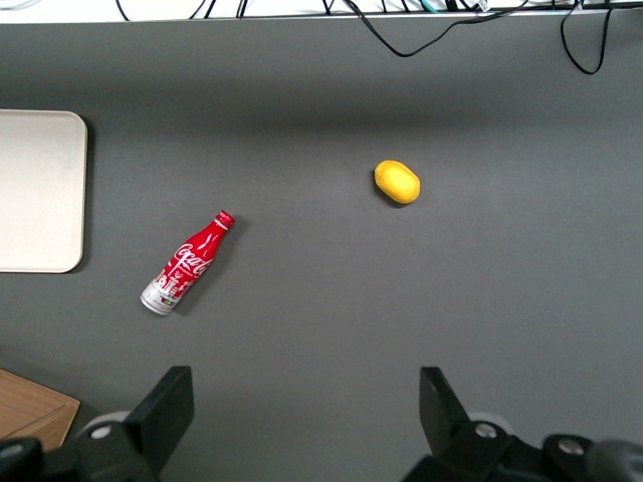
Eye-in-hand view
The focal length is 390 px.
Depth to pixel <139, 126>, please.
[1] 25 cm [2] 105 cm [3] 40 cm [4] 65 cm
4
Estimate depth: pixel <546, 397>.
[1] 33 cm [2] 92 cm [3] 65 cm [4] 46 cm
3
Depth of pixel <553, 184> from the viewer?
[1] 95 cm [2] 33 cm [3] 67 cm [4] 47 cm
3
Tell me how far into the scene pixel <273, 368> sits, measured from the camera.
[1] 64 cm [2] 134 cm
1
